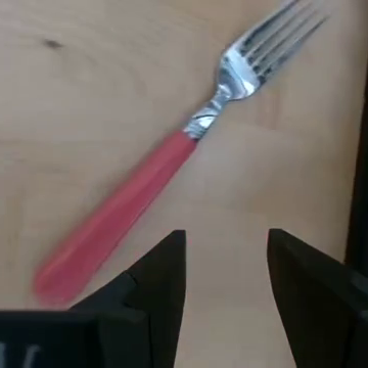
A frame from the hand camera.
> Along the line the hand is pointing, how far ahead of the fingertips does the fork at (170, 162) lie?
Looking down the gripper's axis, the fingertips are behind the fork at (170, 162) by 2.3 inches.
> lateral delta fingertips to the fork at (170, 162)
Centering the tool tip on the fork at (170, 162) calls for a sideways translation of 0.8 inches left.
